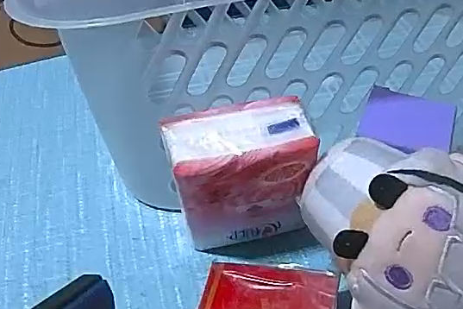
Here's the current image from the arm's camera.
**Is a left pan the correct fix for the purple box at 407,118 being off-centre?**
no

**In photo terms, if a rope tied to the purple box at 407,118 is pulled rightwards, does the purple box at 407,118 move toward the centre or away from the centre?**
away from the centre

